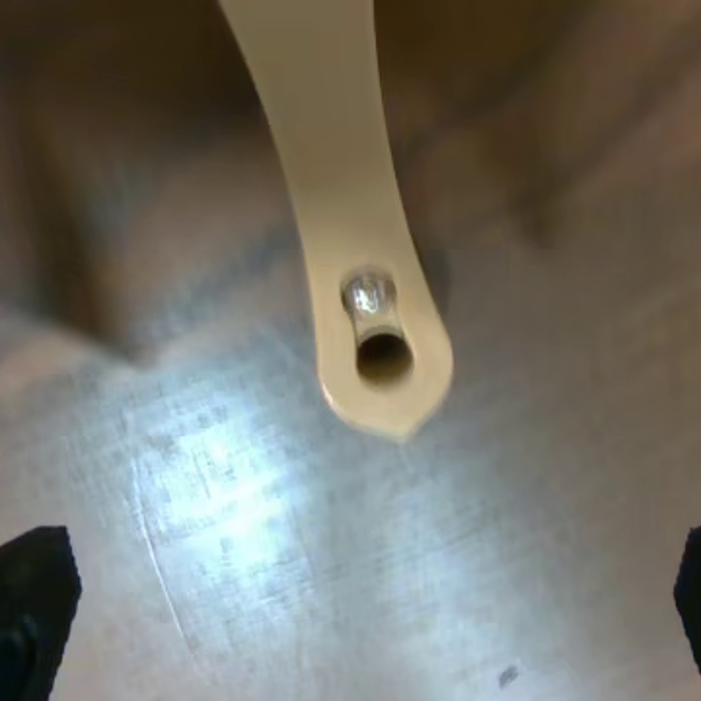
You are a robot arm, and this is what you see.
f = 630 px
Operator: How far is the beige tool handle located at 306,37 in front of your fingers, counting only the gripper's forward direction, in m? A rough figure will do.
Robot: 0.04 metres
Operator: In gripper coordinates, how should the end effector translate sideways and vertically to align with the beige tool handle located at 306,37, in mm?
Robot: left by 10 millimetres, up by 74 millimetres
